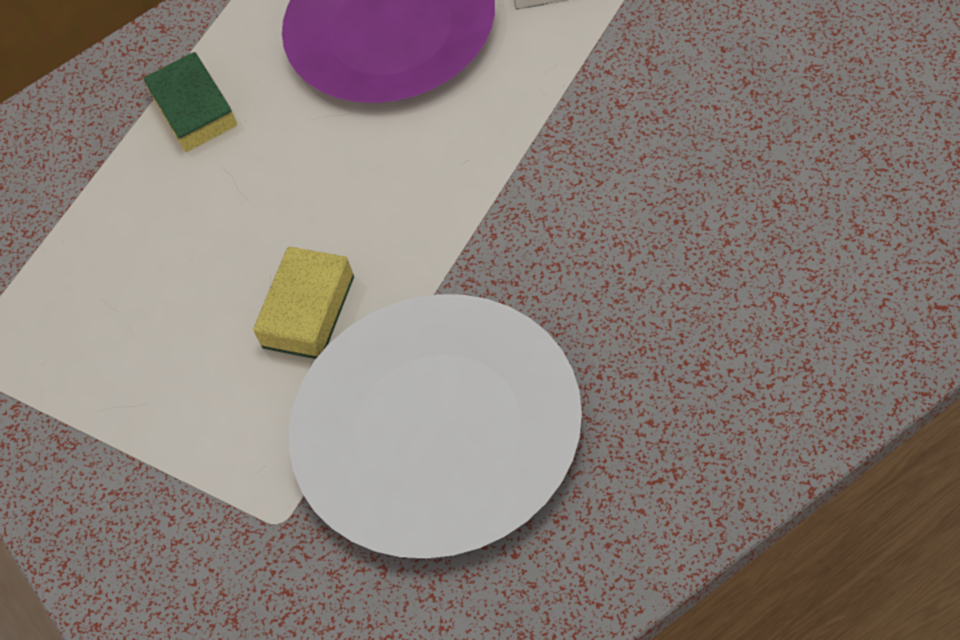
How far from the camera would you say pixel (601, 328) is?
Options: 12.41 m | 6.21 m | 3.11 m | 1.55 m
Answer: 1.55 m
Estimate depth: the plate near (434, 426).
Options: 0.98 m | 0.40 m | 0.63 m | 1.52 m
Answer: 1.52 m
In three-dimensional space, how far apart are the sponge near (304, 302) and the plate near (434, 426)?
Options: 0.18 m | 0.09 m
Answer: 0.18 m
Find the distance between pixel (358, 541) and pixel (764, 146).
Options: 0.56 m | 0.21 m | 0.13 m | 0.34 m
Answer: 0.56 m
